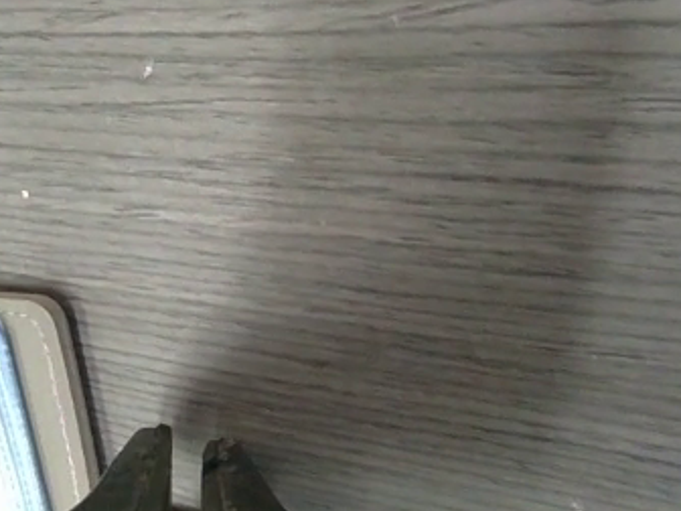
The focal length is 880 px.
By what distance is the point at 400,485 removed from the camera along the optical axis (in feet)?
0.445

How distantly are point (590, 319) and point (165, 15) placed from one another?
0.070 metres

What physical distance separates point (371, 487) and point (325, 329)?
0.090 ft

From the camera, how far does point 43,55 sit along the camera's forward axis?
0.430 feet

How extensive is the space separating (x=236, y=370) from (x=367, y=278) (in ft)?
0.093

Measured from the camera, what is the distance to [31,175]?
0.139 m

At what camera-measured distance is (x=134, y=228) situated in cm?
13.6

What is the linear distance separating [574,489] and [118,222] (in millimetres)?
78

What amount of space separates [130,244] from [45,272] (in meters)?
0.019

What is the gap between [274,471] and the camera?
0.143 m

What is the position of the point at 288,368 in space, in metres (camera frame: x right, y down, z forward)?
(-0.008, 0.017, 0.135)

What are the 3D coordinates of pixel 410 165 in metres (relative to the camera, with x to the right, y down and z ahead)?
(0.008, -0.011, 0.119)

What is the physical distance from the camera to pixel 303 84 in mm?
119

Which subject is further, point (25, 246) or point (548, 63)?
point (25, 246)

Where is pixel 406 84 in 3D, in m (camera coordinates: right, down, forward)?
(0.008, -0.021, 0.115)

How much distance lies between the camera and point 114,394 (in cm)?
14.9

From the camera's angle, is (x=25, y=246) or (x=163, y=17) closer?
(x=163, y=17)

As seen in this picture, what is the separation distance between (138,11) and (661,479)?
0.313 feet

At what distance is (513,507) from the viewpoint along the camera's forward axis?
0.130 meters

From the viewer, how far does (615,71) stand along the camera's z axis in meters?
0.107
